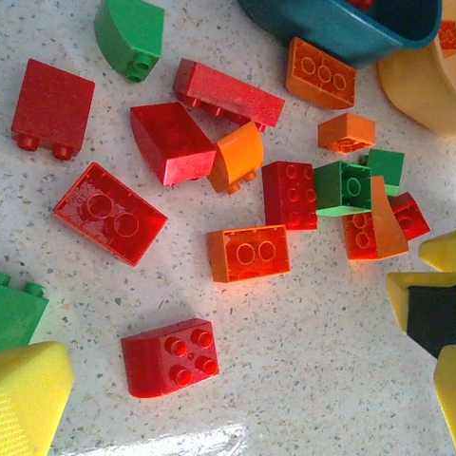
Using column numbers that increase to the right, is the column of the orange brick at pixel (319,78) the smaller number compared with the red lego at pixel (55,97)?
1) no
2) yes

1

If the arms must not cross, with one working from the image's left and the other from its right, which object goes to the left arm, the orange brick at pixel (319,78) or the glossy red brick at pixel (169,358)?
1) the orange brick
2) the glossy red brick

2

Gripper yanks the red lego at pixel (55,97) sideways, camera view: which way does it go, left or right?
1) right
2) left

1

